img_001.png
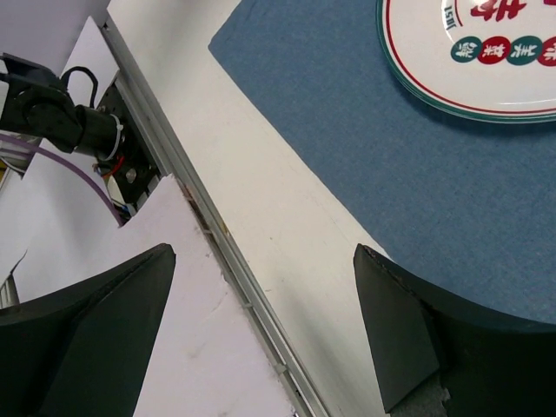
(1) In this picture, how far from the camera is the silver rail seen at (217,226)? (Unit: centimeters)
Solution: 35.5
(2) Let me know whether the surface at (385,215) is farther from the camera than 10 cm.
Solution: Yep.
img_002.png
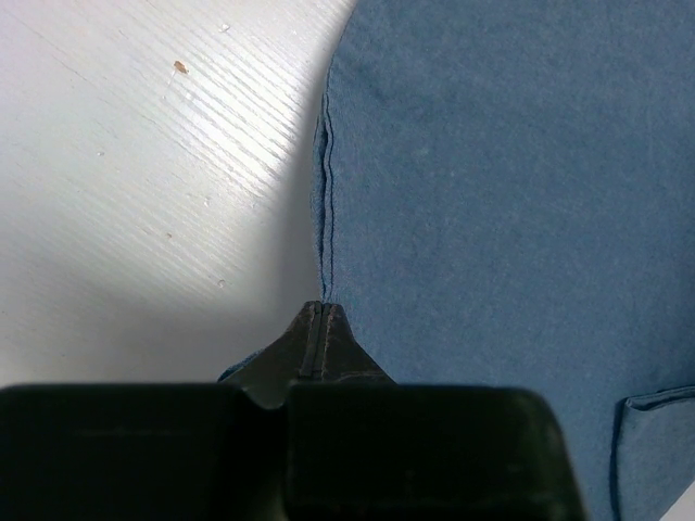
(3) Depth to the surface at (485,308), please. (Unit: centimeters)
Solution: 25.9
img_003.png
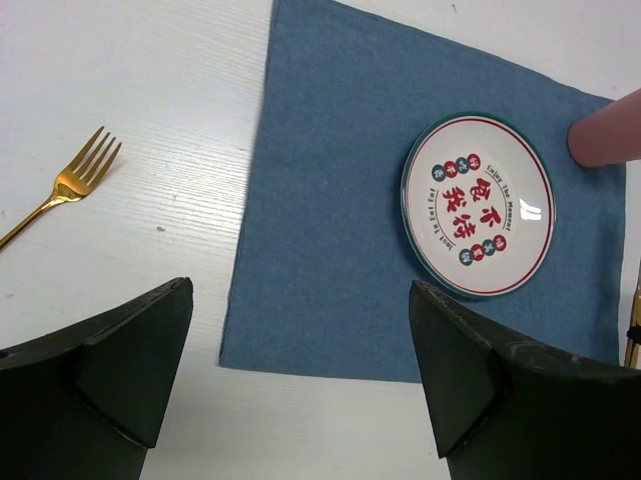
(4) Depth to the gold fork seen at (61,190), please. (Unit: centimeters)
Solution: 31.1
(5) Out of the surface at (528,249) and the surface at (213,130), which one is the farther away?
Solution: surface at (528,249)
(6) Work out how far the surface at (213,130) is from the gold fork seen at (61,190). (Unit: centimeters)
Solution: 13.4
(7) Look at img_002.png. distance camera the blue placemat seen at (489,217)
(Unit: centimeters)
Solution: 25.2
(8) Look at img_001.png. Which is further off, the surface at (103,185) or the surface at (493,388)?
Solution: surface at (103,185)
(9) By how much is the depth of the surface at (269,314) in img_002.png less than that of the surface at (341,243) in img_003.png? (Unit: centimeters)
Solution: 15.6
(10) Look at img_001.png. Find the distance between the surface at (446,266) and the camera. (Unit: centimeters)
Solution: 22.0
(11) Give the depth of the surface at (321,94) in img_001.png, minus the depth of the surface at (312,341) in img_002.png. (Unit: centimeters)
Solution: 19.0
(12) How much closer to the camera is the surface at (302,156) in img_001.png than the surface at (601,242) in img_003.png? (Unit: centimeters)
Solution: 19.0
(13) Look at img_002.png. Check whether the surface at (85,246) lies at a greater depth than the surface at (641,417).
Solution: Nope.
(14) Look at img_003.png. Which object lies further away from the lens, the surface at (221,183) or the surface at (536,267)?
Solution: surface at (536,267)
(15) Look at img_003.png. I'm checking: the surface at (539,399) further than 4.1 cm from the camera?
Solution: Yep.
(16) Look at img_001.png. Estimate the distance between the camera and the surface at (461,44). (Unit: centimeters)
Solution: 22.9
